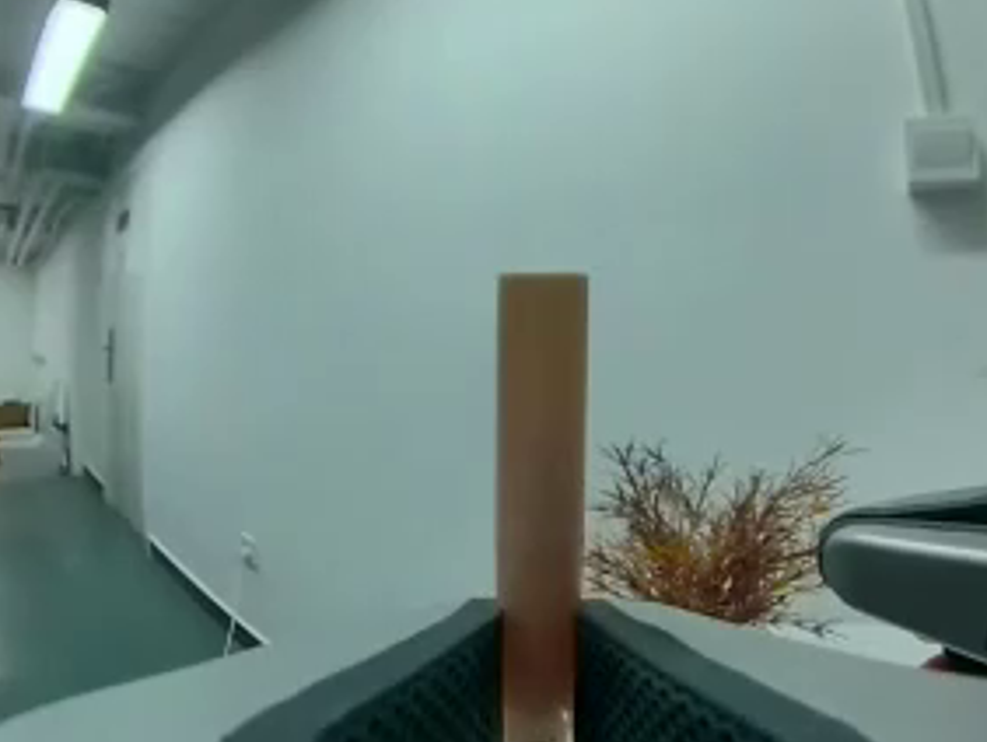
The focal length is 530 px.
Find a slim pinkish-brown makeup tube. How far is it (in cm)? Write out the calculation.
Position in the image: (547, 474)
Edges: (494, 548), (581, 549)
Apparent size = √((581 − 494)² + (549 − 548)²) = 87 px
Actual size ≈ 1.7 cm
Depth = focal length × actual size / apparent size = 530 × 1.7 / 87 = 10.4 cm
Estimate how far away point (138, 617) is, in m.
1.673
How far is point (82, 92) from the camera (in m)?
2.332
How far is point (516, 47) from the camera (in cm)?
95.0
